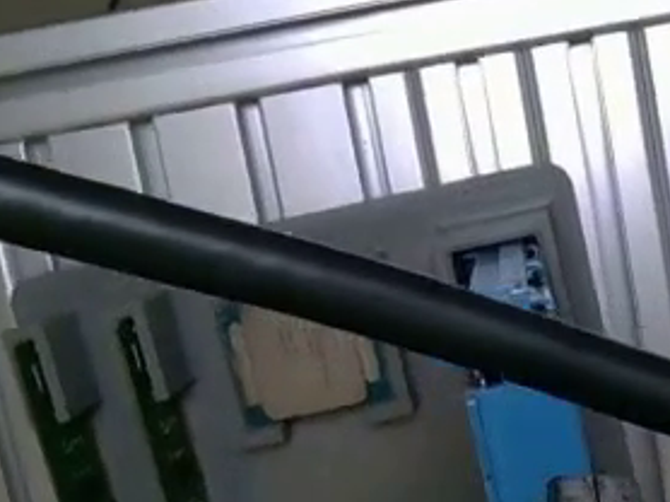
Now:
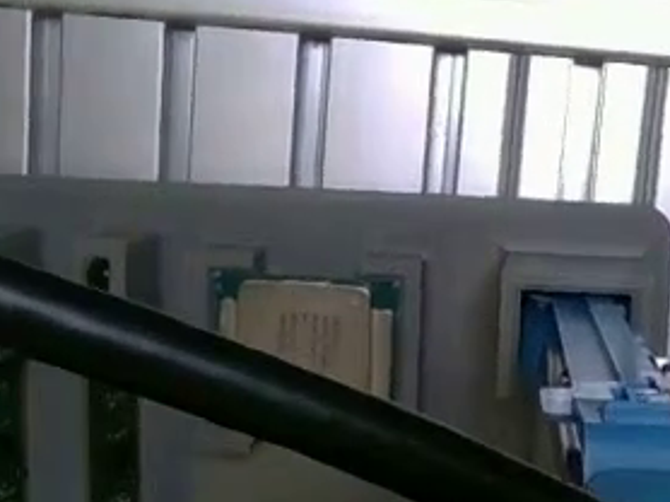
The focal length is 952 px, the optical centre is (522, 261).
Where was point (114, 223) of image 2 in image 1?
[128, 290]
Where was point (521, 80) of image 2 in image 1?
[417, 90]
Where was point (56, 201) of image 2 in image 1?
[80, 284]
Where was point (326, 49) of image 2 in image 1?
[258, 108]
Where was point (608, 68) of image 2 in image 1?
[484, 62]
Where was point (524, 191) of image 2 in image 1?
[445, 177]
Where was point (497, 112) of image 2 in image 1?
[406, 120]
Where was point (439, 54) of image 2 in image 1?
[347, 87]
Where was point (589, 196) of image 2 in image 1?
[498, 167]
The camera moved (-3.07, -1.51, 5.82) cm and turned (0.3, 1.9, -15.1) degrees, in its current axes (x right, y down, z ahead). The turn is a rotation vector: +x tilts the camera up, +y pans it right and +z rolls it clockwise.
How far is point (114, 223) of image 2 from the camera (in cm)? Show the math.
In image 1: (128, 290)
Lens distortion: small
With the camera's turn undone = (128, 290) rotated by (-0.3, -1.9, 15.1) degrees = (96, 186)
Disparity in y = 186 - 223 = -37 px
Pixels from centre = 186 - 261 = -75 px
Depth = (focal length * move down - pixels from centre * move ahead) / disparity = (952 * (-1.51) - (-75) * 5.82) / (-37) = (-1437.52 - (-436.5)) / (-37) = -1001.02 / (-37) = 27.1 cm
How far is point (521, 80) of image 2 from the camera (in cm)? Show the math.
In image 1: (417, 90)
Lens distortion: small
With the camera's turn undone = (417, 90) rotated by (-0.3, -1.9, 15.1) degrees = (433, 69)
Disparity in x = 433 - 521 = -88 px
Pixels from centre = 433 - 522 = -89 px
Depth = (focal length * move right - pixels from centre * move ahead) / disparity = (952 * (-3.07) - (-89) * 5.82) / (-88) = (-2922.64 - (-517.98)) / (-88) = -2404.66 / (-88) = 27.3 cm
